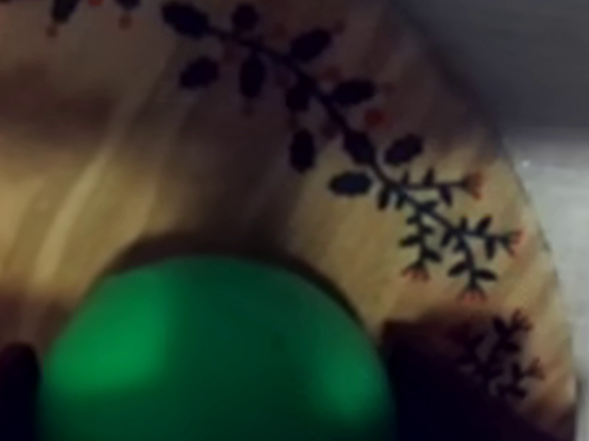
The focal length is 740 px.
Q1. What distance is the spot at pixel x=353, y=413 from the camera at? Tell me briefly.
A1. Approximately 114 millimetres.

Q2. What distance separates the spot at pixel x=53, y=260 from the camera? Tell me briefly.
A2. 154 millimetres, roughly.

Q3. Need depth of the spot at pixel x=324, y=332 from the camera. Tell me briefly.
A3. Close to 117 millimetres.

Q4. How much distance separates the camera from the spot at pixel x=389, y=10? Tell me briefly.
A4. The camera is 129 millimetres from the spot at pixel x=389, y=10.

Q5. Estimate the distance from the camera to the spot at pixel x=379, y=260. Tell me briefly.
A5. Roughly 147 millimetres.

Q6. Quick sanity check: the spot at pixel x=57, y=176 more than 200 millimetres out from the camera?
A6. No.

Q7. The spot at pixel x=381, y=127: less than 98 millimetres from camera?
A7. No.

